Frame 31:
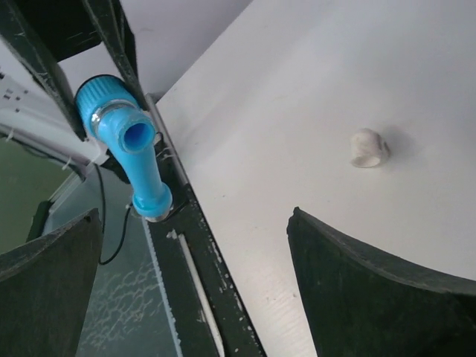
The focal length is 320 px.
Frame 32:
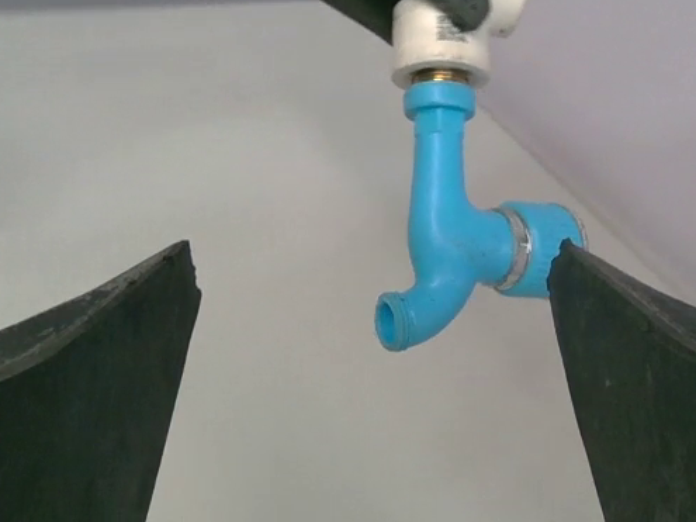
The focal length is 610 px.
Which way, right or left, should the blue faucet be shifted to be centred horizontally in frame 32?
left
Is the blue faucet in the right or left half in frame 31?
left
